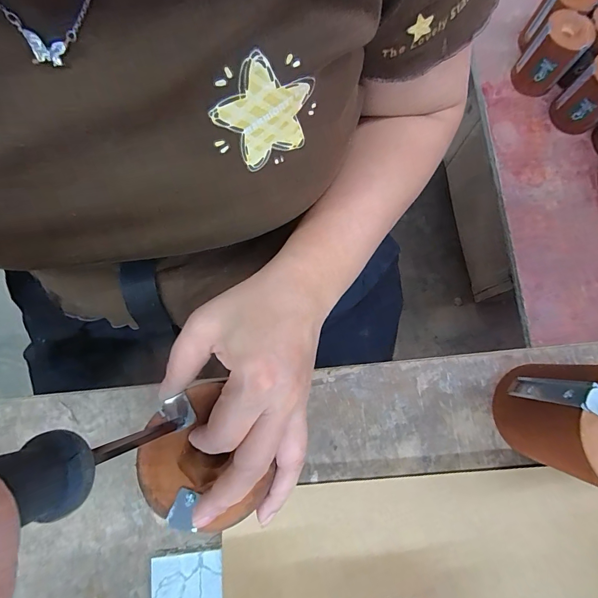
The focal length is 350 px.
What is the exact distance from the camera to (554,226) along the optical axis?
22.48 inches

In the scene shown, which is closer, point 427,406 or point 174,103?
point 174,103

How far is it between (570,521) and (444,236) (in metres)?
0.869

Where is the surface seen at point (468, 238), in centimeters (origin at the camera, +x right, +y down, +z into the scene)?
(47.4, -17.0, 96.2)

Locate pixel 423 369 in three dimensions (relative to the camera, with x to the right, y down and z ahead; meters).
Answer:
(0.111, 0.061, 0.309)

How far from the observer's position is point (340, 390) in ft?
1.012

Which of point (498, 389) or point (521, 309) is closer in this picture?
point (498, 389)

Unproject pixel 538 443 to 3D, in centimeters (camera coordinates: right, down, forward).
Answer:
(17.1, 10.2, 24.7)

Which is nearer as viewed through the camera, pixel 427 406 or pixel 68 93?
pixel 68 93

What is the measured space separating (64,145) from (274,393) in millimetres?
146

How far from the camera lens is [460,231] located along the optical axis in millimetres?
1008

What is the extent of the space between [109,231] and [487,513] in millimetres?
331

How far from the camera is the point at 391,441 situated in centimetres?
30.1

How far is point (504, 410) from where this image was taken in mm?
289

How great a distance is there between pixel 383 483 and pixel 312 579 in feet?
0.279

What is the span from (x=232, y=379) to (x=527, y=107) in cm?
75.0

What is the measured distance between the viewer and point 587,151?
0.609m

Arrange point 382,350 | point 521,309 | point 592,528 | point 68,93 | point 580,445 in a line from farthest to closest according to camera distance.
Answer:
point 521,309, point 382,350, point 592,528, point 580,445, point 68,93

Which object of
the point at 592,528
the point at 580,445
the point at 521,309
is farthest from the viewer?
the point at 521,309

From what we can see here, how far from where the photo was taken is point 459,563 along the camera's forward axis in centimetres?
27.4

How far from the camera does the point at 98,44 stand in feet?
0.448

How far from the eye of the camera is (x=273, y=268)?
0.681 ft

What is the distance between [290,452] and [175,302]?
0.145 meters
